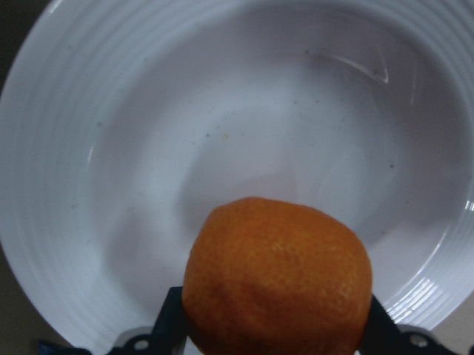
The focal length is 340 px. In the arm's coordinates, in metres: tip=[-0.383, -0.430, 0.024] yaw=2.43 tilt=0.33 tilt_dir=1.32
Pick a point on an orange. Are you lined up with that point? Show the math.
Orange: pixel (278, 274)
Spot straight below the gripper: (253, 262)
Gap right in the image ≈ -0.002 m
Gap up in the image ≈ 0.036 m (as if seen from straight overhead; perspective puts the point's pixel below the landing spot)
Image right, in the arm's axes = (cos(yaw), sin(yaw)) = (cos(2.43), sin(2.43)) = (-0.757, 0.653)
Image up, in the arm's axes = (-sin(yaw), cos(yaw)) = (-0.653, -0.757)
Move = gap right * image right + gap up * image up = -0.002 * (-0.757, 0.653) + 0.036 * (-0.653, -0.757) = (-0.022, -0.029) m
Target = tip + move = (-0.383, -0.430) + (-0.022, -0.029) = (-0.405, -0.459) m
Distance to move = sqrt((-0.022)^2 + (-0.029)^2) = 0.036 m
Lined up (within 0.02 m)? 0.036 >= 0.02, so no
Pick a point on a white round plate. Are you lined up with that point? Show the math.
White round plate: pixel (150, 114)
Spot straight below the gripper: (253, 262)
Gap right in the image ≈ -0.043 m
Gap up in the image ≈ 0.087 m
Image right, in the arm's axes = (cos(yaw), sin(yaw)) = (cos(2.43), sin(2.43)) = (-0.757, 0.653)
Image up, in the arm's axes = (-sin(yaw), cos(yaw)) = (-0.653, -0.757)
Move = gap right * image right + gap up * image up = -0.043 * (-0.757, 0.653) + 0.087 * (-0.653, -0.757) = (-0.024, -0.094) m
Target = tip + move = (-0.383, -0.430) + (-0.024, -0.094) = (-0.407, -0.524) m
Distance to move = sqrt((-0.024)^2 + (-0.094)^2) = 0.097 m
Lined up (within 0.02 m)? 0.097 >= 0.02, so no
